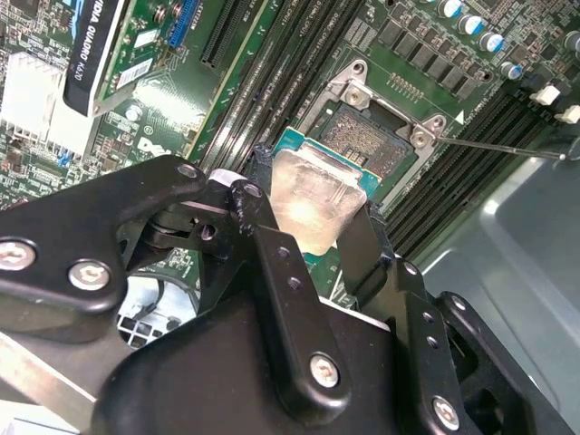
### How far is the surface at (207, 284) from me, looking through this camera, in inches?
4.1in

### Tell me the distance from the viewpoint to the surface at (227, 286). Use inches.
3.7in

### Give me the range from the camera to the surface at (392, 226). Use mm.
238mm

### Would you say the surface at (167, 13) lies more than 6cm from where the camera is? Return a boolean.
True

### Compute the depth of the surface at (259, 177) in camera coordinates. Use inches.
5.0in

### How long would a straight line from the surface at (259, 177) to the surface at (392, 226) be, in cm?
13.9cm

